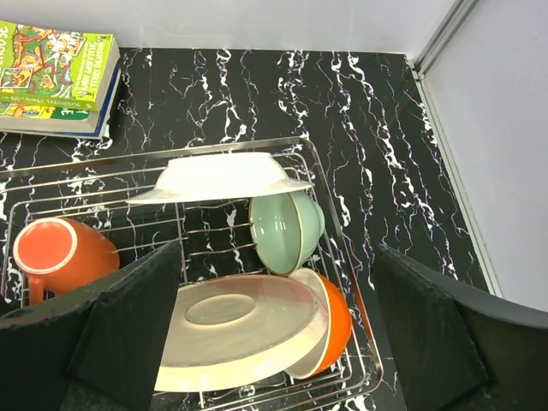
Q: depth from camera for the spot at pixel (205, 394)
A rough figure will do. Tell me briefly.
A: Looks like 41 centimetres.
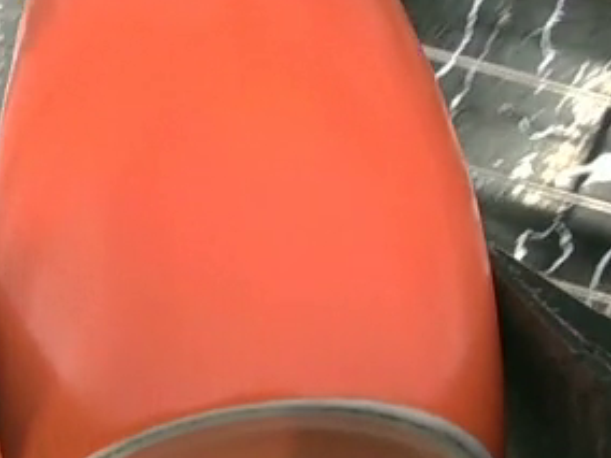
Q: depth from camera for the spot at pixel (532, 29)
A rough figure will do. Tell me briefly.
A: Looks like 26 centimetres.
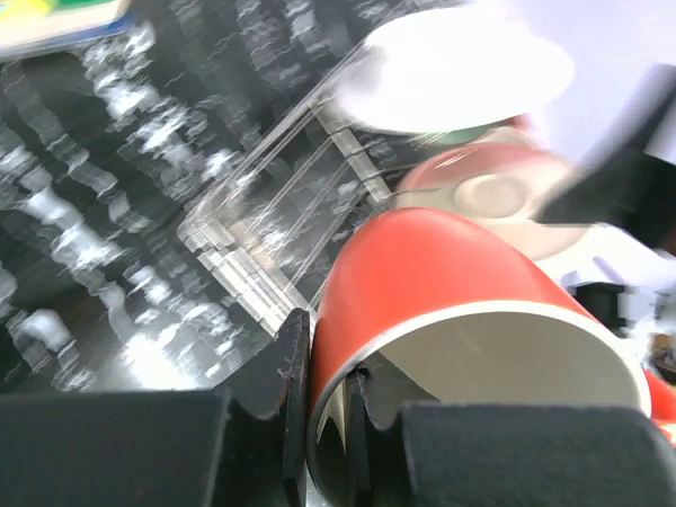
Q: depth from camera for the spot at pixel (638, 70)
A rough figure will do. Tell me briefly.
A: Looks like 70 centimetres.
